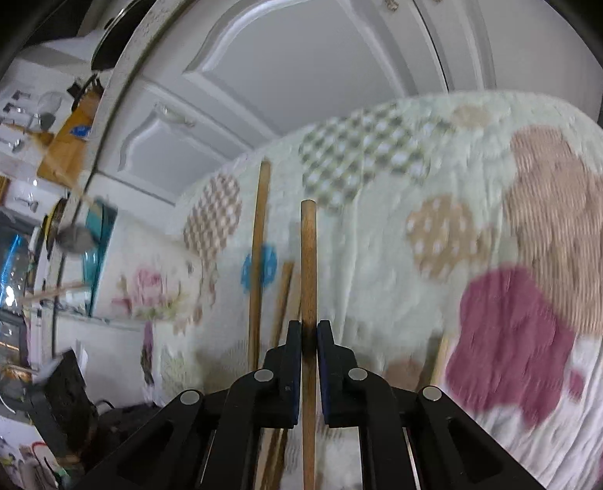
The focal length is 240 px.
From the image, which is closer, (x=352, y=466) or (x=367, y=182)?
(x=352, y=466)

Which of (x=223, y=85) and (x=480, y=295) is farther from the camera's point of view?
(x=223, y=85)

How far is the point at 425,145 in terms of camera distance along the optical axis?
134 mm

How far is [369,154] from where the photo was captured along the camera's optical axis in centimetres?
15.8

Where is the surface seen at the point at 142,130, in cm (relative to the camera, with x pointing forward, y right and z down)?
(43.1, -37.6, -28.3)

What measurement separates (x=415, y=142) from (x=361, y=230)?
73mm

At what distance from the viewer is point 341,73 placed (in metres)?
0.322

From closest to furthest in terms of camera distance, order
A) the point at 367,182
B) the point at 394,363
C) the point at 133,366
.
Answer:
1. the point at 394,363
2. the point at 367,182
3. the point at 133,366

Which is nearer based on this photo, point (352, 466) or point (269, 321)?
point (352, 466)

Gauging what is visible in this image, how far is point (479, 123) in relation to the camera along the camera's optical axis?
0.112 metres

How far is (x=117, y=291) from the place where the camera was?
0.521 ft

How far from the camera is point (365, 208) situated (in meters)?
0.148

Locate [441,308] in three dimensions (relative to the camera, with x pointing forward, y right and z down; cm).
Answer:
(10.2, 7.0, 3.0)

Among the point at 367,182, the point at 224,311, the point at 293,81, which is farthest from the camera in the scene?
the point at 293,81

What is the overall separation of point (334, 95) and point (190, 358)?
456 millimetres

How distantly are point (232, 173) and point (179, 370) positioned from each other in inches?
9.35

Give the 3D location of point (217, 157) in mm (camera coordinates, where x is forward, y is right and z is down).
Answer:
(560, -213, -227)

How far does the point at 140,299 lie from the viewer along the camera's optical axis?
0.589 ft

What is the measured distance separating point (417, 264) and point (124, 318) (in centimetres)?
25.0

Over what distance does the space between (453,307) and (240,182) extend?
0.751ft

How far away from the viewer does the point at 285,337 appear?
0.499ft

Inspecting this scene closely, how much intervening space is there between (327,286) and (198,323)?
5.93 inches

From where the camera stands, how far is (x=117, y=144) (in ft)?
1.485
